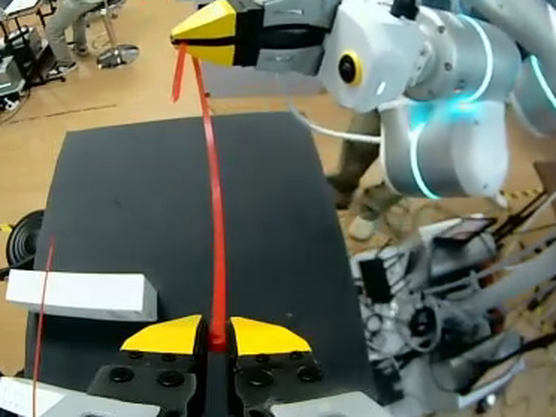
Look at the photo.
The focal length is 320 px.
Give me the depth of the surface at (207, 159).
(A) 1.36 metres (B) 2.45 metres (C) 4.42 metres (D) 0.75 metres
D

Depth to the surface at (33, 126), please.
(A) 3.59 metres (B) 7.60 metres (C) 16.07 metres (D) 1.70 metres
D

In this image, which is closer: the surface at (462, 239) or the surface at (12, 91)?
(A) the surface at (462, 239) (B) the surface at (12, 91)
A

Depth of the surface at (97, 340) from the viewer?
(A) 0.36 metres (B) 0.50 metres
B

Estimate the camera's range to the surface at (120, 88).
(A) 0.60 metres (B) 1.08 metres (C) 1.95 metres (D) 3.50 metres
C

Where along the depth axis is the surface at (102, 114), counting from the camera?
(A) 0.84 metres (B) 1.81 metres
B

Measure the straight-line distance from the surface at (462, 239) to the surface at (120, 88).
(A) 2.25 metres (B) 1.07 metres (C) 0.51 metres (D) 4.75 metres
A

